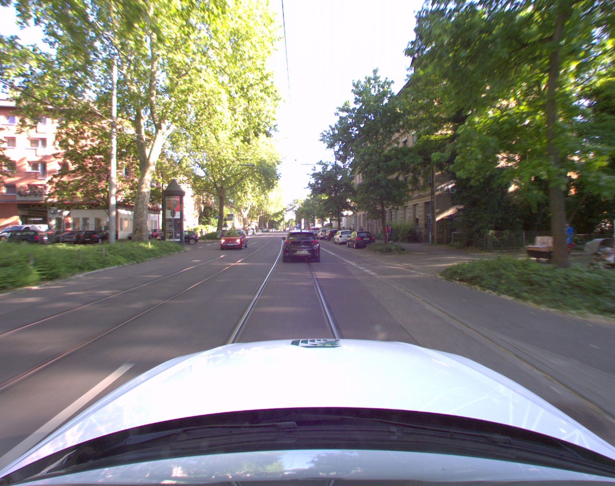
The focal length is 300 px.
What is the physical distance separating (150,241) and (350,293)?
18.1 metres

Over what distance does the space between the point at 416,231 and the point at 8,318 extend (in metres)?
25.8

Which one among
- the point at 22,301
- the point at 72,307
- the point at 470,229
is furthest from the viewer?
the point at 470,229

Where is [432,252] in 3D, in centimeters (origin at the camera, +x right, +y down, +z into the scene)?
(743, 56, 1750)

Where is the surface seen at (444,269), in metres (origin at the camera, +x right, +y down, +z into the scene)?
(4.57, 0.84, 9.90)

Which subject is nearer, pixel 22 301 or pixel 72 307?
pixel 72 307

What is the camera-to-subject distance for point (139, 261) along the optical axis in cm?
1460

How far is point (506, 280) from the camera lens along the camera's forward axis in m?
7.35

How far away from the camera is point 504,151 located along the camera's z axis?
1003 centimetres

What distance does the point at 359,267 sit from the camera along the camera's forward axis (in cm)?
1173

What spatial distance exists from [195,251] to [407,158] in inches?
618

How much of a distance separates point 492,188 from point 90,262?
20443mm

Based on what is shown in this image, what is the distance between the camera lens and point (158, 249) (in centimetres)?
1788

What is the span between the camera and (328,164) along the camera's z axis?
3244 cm

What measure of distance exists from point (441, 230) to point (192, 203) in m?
58.2

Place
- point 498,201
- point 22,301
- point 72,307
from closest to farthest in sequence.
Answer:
point 72,307
point 22,301
point 498,201

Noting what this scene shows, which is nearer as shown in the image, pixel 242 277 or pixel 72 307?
pixel 72 307

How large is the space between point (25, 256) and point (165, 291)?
5888 mm

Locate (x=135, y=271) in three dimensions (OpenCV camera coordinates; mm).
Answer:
(-6456, 1053, 11444)

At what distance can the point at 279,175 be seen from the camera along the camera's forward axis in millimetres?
44325

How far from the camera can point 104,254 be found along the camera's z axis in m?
13.1

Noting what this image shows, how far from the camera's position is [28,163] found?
36.5 metres

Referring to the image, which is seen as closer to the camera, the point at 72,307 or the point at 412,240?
the point at 72,307
